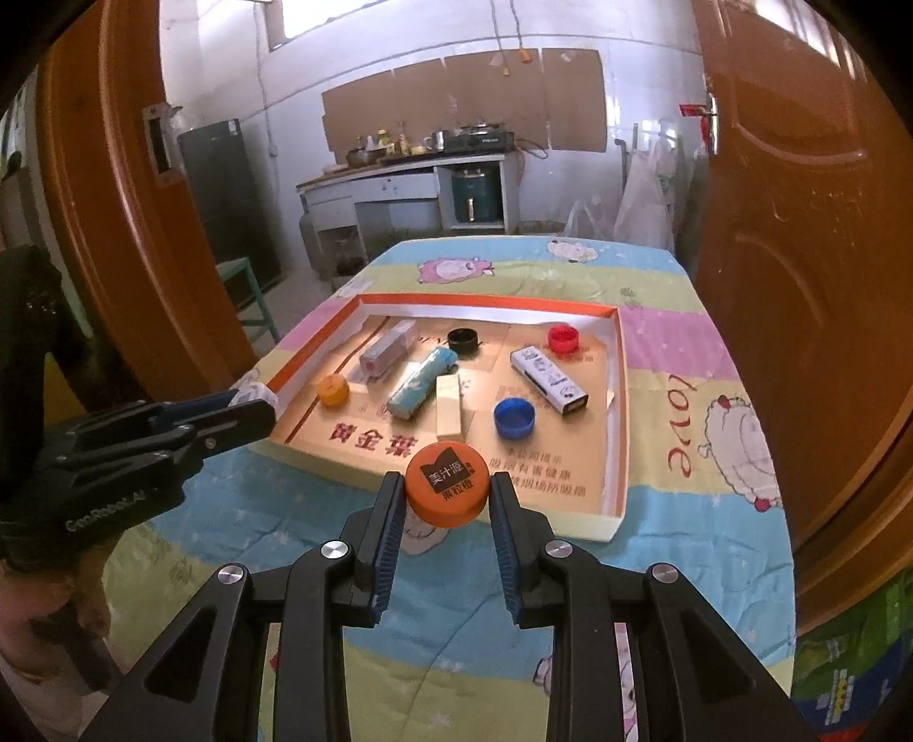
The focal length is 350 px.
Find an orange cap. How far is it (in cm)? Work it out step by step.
Location: (448, 475)
Endpoints: (447, 442), (447, 527)
Size in pixels = 527 - 442 = 85 px
Actual size: about 3.0 cm
Distance = focal length * actual size / size in pixels = 350 * 3.0 / 85 = 12.4 cm
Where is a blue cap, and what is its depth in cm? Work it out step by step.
Location: (514, 415)
Endpoints: (494, 418), (534, 418)
Size in pixels = 534 - 494 = 40 px
Actual size: about 3.0 cm
Distance = focal length * actual size / size in pixels = 350 * 3.0 / 40 = 26.2 cm
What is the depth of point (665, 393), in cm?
26.5
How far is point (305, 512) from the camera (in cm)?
22.8
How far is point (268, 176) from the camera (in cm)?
218.3
